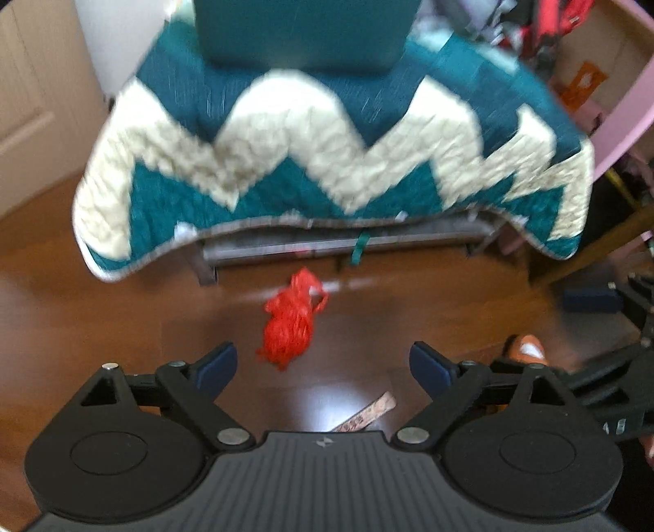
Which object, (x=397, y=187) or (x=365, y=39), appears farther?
(x=397, y=187)

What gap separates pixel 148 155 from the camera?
22.4cm

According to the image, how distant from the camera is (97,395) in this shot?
0.072m

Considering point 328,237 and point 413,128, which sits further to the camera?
point 328,237

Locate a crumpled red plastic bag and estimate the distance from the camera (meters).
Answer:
(291, 319), 0.477 meters

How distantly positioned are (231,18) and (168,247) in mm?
261

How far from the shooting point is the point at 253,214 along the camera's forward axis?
354mm

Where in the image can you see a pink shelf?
[621, 115]

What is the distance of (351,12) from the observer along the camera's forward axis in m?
0.174

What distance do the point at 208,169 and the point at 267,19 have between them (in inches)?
5.86

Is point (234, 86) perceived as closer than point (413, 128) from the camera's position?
Yes

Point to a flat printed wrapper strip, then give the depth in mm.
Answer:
(365,416), 483 mm

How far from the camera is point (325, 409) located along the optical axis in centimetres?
48.3

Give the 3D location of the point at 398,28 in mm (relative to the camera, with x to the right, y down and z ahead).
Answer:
(64, -210, 195)

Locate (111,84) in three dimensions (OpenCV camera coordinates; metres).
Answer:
(-0.546, -0.482, 0.531)

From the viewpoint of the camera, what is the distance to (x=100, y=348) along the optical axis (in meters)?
0.458

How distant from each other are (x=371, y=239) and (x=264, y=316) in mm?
226

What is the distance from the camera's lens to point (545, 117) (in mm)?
290

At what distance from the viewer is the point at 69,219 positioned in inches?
21.35

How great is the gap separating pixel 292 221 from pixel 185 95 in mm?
208
